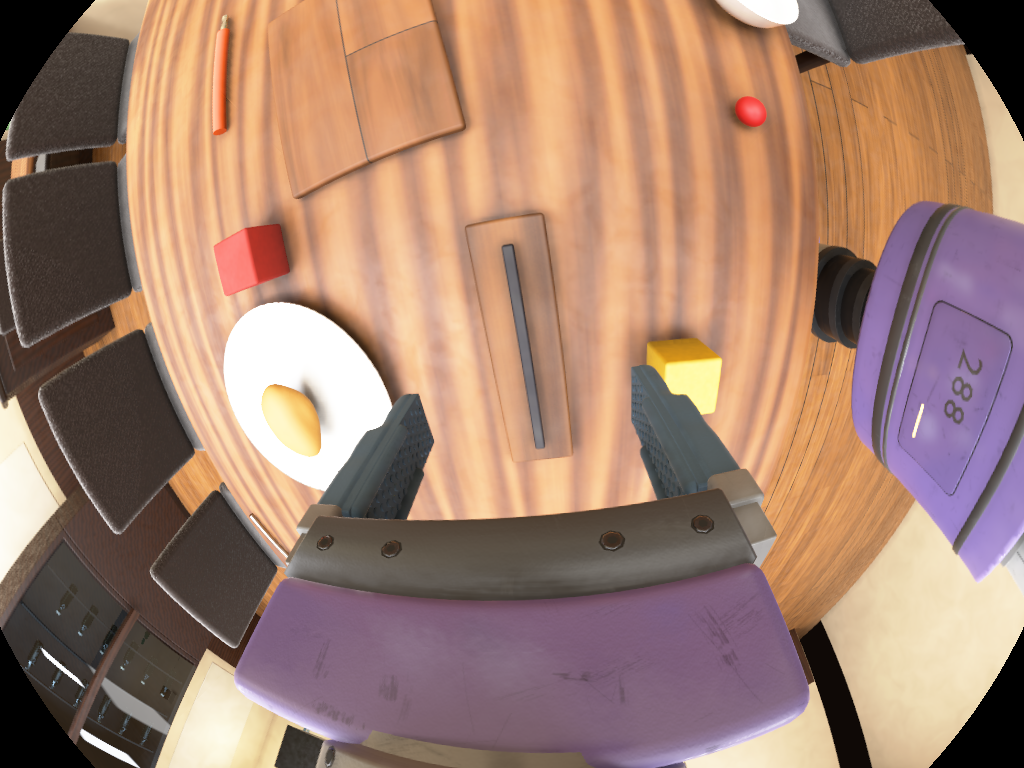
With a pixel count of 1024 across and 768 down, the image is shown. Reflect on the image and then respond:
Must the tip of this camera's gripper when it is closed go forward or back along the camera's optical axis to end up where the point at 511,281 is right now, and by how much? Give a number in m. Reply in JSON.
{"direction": "forward", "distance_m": 0.089}

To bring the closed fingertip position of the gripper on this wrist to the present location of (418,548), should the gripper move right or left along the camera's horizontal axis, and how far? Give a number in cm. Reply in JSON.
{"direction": "left", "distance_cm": 2.5}

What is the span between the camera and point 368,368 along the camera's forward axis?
283 millimetres

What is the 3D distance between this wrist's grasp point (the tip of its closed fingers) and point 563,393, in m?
0.142

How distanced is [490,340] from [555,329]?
5.3 centimetres

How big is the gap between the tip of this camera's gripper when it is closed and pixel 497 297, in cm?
13.0

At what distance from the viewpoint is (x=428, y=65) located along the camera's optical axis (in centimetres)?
17.3

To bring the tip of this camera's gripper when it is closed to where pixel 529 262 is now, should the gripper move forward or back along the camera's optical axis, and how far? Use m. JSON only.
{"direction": "forward", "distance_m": 0.090}

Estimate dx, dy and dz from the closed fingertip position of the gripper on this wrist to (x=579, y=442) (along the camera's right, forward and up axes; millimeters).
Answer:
(60, 173, -47)

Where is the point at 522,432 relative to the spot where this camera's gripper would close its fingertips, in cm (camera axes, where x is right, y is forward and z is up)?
(0.3, 15.7, -3.4)

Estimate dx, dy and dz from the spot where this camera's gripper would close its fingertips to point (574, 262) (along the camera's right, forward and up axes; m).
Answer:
(0.042, 0.099, 0.105)

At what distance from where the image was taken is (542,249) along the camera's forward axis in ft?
0.781

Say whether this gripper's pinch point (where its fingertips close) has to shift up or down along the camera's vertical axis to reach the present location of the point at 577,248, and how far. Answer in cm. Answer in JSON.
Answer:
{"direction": "up", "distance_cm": 11.5}

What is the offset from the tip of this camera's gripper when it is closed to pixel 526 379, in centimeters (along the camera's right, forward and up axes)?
(0.5, 12.4, 1.4)

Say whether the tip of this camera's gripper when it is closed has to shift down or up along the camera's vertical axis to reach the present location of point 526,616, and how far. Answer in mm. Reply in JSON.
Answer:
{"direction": "down", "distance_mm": 25}

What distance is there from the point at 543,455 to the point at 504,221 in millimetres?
211

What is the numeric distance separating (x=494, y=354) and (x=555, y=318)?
0.189 feet

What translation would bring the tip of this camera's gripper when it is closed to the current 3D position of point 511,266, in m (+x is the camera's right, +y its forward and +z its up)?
(-0.007, 0.084, 0.095)

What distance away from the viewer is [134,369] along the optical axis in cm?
52.5

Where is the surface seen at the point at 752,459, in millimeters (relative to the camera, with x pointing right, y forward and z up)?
(286, 330, -90)
